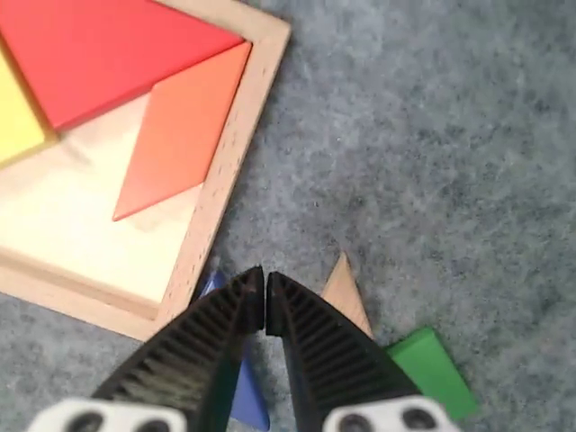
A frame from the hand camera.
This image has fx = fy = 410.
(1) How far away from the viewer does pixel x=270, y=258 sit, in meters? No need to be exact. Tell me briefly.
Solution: Its depth is about 0.15 m.
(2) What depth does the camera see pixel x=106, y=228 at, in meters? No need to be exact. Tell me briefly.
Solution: The camera is 0.15 m from pixel x=106, y=228.
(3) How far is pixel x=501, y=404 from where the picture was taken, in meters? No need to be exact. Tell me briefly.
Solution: 0.16 m from the camera.
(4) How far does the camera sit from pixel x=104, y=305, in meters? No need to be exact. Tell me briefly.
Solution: Pixel x=104, y=305 sits about 0.15 m away.
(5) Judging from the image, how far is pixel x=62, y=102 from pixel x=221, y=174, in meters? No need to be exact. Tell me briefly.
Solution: The distance is about 0.06 m.
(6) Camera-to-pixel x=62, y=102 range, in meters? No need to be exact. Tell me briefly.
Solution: 0.13 m.
